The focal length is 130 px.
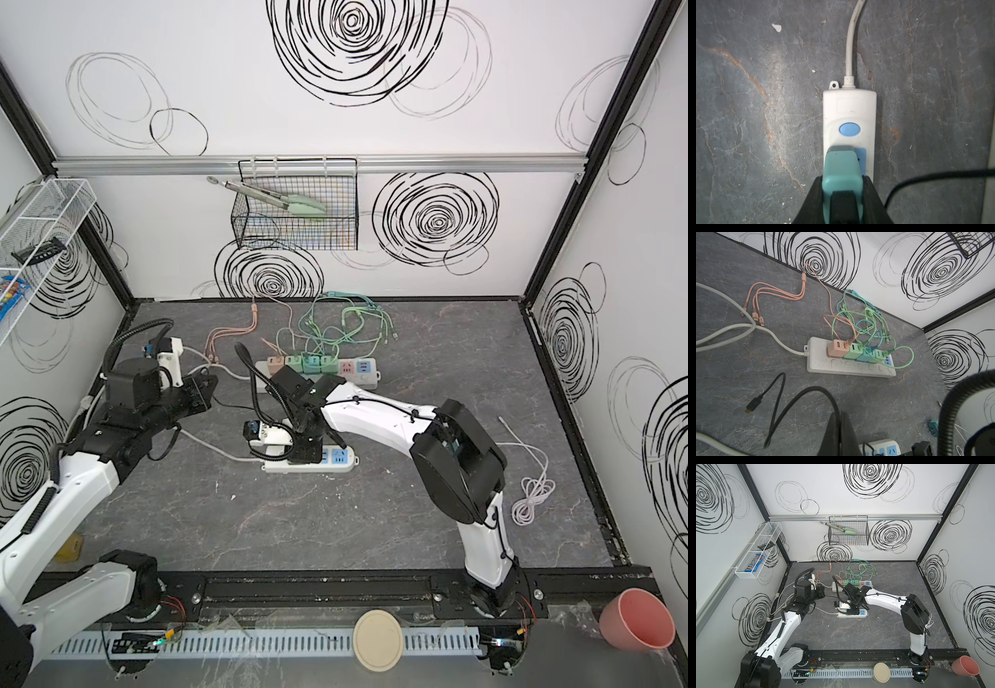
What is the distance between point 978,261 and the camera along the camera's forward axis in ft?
1.664

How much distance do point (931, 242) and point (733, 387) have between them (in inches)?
26.21

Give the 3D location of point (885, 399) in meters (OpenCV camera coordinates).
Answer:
(0.125, 0.165, 0.398)

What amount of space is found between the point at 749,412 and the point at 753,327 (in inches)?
5.81

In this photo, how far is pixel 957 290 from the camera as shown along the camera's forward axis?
615 millimetres

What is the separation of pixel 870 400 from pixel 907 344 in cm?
37.3

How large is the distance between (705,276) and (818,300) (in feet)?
0.860

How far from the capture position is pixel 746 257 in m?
0.330

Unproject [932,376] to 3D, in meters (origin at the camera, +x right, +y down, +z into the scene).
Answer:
(0.425, 0.149, 0.631)

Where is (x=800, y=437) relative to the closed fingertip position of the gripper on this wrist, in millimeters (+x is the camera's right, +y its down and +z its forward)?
(-82, 118, 143)

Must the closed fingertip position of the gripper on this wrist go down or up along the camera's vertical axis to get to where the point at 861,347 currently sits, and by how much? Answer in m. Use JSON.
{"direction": "up", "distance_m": 0.044}

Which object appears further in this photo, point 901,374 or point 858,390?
point 901,374

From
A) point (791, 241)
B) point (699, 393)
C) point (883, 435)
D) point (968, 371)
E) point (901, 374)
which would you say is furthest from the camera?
point (968, 371)

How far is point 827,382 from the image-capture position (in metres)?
0.315

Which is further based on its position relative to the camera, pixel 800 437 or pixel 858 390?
pixel 858 390

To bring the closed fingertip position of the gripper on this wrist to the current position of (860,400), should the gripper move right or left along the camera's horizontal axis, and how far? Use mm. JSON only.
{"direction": "right", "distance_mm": 45}

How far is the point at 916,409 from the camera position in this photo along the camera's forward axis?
46.2 centimetres

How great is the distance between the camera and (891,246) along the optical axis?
43.6 cm

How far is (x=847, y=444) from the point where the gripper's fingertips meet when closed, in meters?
0.032

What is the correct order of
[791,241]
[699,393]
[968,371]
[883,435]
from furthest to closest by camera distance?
1. [968,371]
2. [791,241]
3. [883,435]
4. [699,393]

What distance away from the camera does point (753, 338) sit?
0.851 feet

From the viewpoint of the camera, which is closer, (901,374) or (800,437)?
(800,437)

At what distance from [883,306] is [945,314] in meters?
0.396

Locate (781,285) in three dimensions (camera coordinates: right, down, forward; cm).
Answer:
(-18.6, -15.8, 35.6)

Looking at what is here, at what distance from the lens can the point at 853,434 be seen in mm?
69

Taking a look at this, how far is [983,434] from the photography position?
12.6 centimetres

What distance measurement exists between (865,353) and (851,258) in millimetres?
337
